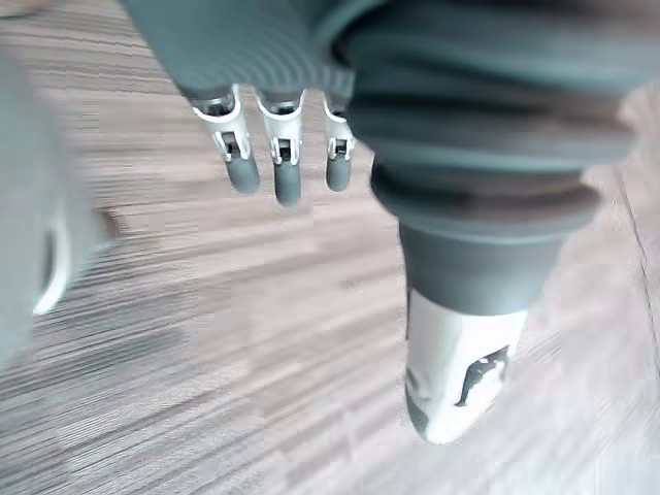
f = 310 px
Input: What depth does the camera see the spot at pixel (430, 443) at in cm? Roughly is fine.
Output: 82 centimetres, roughly.
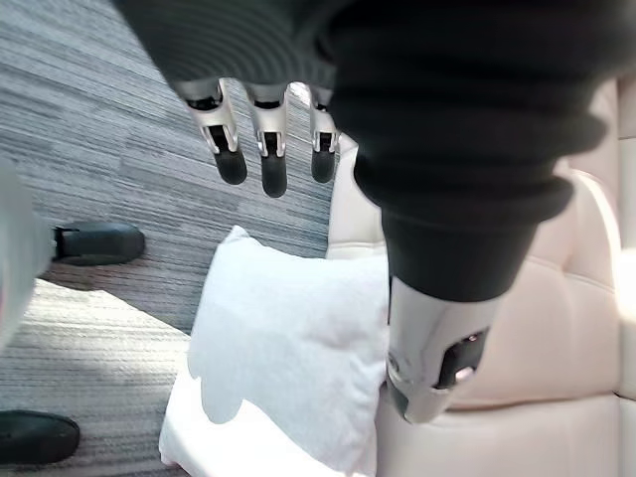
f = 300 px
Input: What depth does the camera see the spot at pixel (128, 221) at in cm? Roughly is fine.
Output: 50 centimetres, roughly.
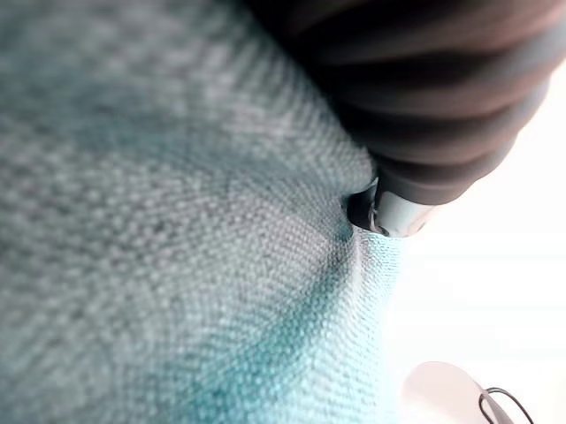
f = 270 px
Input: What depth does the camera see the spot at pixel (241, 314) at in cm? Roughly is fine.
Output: 7 centimetres, roughly.
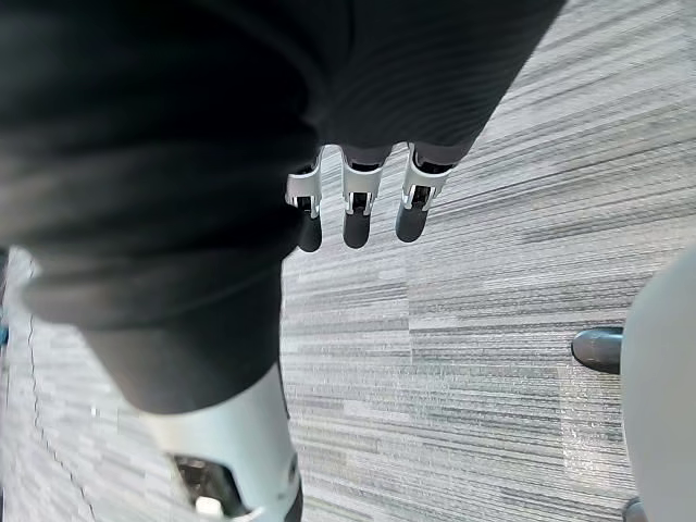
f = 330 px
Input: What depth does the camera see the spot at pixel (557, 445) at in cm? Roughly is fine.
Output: 50 centimetres, roughly.
